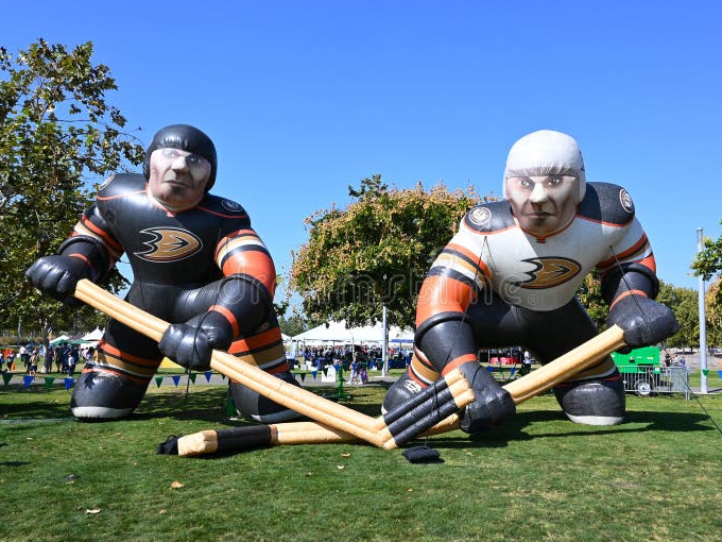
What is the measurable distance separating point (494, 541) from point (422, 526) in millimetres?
479

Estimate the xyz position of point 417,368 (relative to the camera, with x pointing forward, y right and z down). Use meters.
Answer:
(7.65, 0.73, 1.25)

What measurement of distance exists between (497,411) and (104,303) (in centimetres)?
459

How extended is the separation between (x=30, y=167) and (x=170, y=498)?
7.01 meters

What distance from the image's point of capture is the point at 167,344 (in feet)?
20.2

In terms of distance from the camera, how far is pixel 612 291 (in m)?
7.33

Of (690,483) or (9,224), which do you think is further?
(9,224)

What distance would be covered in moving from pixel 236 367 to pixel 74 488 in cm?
188

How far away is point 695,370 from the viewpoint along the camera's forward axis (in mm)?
30543

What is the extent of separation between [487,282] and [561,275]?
0.88m

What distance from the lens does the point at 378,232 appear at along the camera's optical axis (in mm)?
14983

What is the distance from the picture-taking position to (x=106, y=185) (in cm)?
774

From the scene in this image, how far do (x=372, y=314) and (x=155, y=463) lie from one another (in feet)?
40.2

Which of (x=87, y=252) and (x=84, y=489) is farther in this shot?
(x=87, y=252)

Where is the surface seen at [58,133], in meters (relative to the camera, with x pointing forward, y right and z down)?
(9.63, -4.80, -2.18)

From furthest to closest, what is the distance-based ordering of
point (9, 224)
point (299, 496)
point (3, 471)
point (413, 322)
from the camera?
point (413, 322), point (9, 224), point (3, 471), point (299, 496)

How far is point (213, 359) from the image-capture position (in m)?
6.20

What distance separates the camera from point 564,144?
22.2ft

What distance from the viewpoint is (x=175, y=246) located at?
7367 millimetres

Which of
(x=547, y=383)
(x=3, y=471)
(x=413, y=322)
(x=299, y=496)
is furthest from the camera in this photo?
(x=413, y=322)

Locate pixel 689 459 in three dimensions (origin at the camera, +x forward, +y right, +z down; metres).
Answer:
(5.75, 3.23, 1.85)

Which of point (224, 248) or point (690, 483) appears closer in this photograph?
point (690, 483)

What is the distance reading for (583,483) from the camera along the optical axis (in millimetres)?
4888
